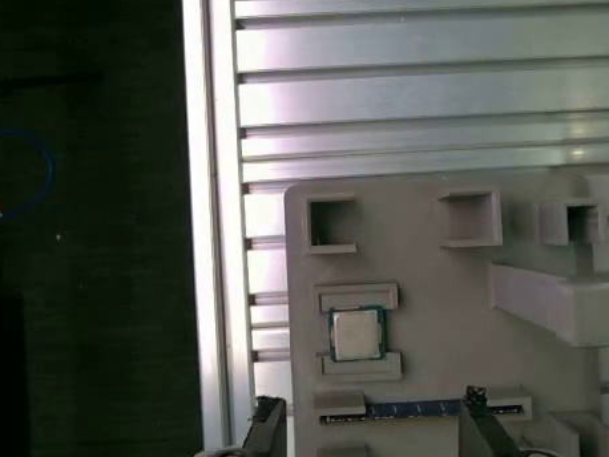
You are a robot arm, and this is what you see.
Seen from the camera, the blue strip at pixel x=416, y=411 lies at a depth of 35.4 centimeters.
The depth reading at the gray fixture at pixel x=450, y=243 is 33.0 centimeters.
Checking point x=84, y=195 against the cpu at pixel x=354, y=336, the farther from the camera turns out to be point x=84, y=195.
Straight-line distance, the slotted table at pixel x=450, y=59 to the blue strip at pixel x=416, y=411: 25.0 centimeters.
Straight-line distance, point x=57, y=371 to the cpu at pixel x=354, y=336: 110.7 centimeters.
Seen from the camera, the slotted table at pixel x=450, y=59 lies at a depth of 37.3 centimeters.
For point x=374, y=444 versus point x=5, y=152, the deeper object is point x=5, y=152.
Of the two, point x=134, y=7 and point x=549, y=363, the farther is point x=134, y=7.
